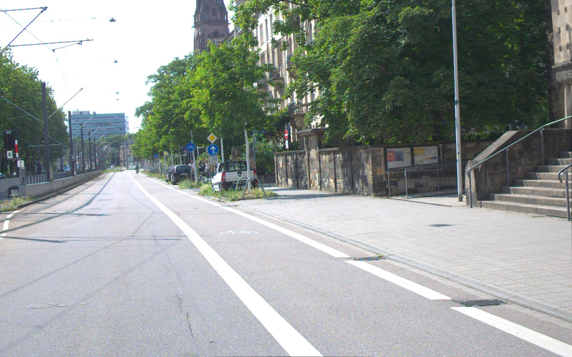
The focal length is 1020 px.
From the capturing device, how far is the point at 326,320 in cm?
986

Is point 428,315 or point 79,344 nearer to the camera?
point 79,344

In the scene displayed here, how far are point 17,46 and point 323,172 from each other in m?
14.8

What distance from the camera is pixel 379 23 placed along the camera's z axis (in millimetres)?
34251

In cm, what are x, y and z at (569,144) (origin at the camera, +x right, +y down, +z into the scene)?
(711, -75, 2546)

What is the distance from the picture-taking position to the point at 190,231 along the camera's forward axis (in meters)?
22.2

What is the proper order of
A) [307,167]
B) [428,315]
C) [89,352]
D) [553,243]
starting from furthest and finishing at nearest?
[307,167], [553,243], [428,315], [89,352]

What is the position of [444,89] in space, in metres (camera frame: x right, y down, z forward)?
(5.16, -2.74, 32.81)

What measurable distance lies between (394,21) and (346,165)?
6777 mm

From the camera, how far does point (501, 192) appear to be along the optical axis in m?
25.2

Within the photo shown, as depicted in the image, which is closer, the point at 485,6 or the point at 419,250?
the point at 419,250

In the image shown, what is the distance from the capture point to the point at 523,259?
14.3m

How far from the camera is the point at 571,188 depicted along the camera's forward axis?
22.5 metres

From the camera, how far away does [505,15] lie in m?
34.0

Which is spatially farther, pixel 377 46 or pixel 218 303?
pixel 377 46

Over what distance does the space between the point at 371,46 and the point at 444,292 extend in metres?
21.4

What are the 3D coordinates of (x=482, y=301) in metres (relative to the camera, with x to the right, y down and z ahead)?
(2.17, 1.38, 11.19)

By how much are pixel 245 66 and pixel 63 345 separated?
32.2m

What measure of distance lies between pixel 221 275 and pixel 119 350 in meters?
5.35

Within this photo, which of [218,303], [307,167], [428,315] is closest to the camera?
[428,315]

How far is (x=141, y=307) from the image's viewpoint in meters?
11.0

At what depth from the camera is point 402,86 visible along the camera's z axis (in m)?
32.1

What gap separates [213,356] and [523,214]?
48.6 feet
